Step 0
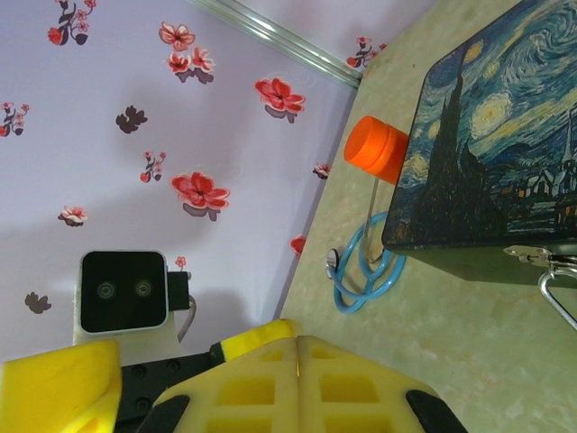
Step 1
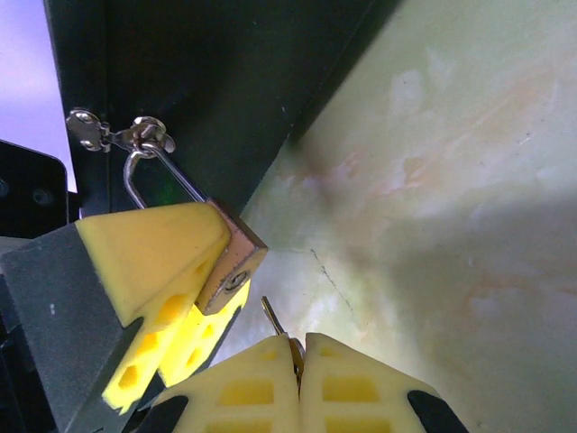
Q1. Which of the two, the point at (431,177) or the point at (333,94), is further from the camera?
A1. The point at (333,94)

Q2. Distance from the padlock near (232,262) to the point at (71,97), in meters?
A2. Approx. 0.078 m

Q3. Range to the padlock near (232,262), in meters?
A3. Approx. 0.108 m

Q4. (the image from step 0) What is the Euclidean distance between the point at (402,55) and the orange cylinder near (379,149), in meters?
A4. Approx. 0.365 m

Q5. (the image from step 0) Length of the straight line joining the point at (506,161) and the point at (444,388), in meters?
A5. Approx. 0.188 m

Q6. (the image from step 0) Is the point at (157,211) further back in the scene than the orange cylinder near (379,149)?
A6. Yes

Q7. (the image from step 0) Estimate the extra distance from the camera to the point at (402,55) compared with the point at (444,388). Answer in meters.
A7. Approx. 0.326 m

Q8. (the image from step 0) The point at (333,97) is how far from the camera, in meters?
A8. Approx. 0.823 m

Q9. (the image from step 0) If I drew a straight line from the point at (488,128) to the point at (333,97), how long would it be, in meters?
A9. Approx. 0.643 m

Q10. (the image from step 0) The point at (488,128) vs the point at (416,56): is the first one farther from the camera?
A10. No

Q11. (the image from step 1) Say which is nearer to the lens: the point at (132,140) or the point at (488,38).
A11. The point at (488,38)

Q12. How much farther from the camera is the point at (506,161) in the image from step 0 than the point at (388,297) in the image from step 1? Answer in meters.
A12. 0.093 m

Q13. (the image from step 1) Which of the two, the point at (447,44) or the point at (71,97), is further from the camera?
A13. The point at (71,97)

